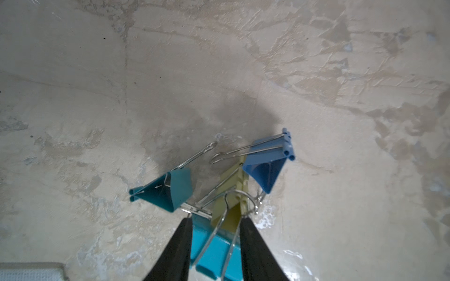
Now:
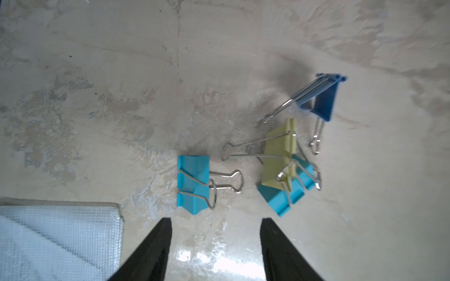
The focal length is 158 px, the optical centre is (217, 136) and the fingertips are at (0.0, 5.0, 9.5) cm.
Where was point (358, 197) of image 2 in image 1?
[321, 248]
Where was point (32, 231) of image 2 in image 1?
out of view
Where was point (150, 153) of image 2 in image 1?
[97, 205]
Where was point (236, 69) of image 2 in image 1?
[191, 108]
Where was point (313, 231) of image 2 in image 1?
out of view
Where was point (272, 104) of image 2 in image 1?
[231, 148]
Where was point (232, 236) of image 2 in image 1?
out of view
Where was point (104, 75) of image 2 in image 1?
[41, 114]
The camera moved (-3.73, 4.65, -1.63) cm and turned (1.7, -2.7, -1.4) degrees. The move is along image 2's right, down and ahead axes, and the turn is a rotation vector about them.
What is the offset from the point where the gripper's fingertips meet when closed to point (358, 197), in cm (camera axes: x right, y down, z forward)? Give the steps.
Match in image 1: (321, 248)
Lens distortion: small
Corrected for the turn = (321, 248) rotated by (-1.7, 2.7, 1.4) degrees = (332, 262)
Parallax in y = 262 - 197 = 65 px
Pixels from centre = 262 - 136 = 126 px
Depth = (focal length × move down - pixels from centre × move ahead) / parallax = (158 × 4.65 - 126 × (-1.63)) / 65 = (734.7 - (-205.38)) / 65 = 940.08 / 65 = 14.5 cm
Right of the camera ≈ 13.0 cm
Down from the camera ≈ 5.3 cm
Offset = (right, down, depth) - fingertips = (13.0, 5.3, 14.5) - (0.0, 5.0, 9.5) = (13.0, 0.3, 5.0) cm
Would closing now pinch that exact spot? no
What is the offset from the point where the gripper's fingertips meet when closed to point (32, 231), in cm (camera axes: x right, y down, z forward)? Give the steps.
Match in image 1: out of view, so can't triangulate
Depth ≈ 17.3 cm
Right of the camera ≈ -20.4 cm
Down from the camera ≈ 9.9 cm
Offset = (right, down, depth) - fingertips = (-20.4, 9.9, 17.3) - (0.0, 5.0, 9.5) = (-20.4, 4.9, 7.8) cm
Would closing now pinch that exact spot? no
